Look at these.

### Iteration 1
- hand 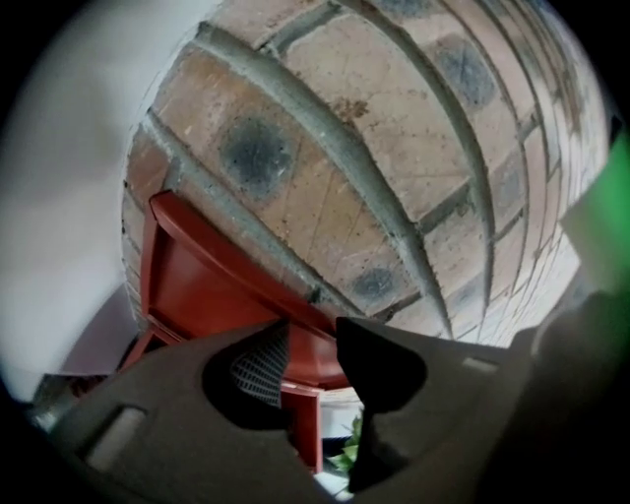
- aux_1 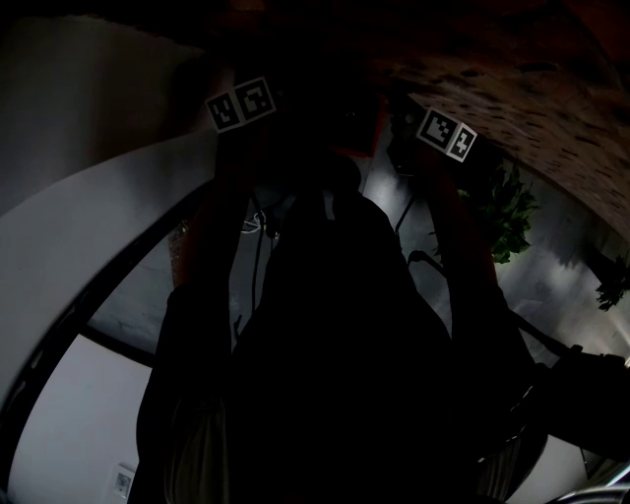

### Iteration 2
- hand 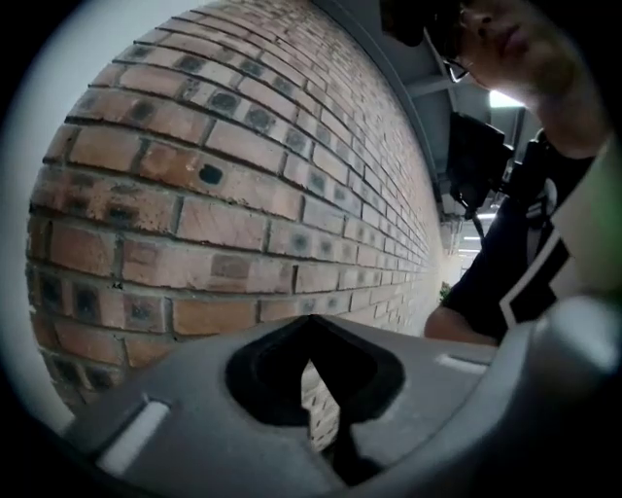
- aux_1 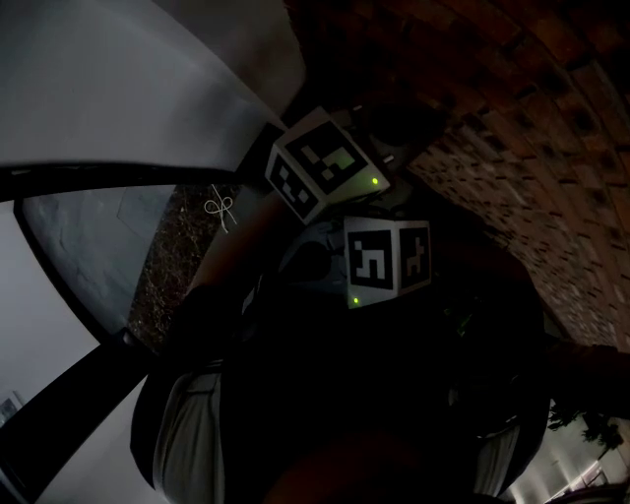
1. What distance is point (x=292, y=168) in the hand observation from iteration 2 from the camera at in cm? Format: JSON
{"result_cm": 23.6}
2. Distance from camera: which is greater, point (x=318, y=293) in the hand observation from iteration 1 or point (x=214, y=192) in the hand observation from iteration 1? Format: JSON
{"result": "point (x=318, y=293) in the hand observation from iteration 1"}
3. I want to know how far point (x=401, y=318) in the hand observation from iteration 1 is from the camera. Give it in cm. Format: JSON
{"result_cm": 12.4}
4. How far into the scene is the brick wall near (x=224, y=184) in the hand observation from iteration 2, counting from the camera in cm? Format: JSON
{"result_cm": 17.1}
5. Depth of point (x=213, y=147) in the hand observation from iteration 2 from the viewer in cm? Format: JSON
{"result_cm": 15.4}
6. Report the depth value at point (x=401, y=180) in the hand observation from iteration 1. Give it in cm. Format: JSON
{"result_cm": 6.4}
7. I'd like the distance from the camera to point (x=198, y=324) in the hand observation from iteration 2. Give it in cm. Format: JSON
{"result_cm": 15.0}
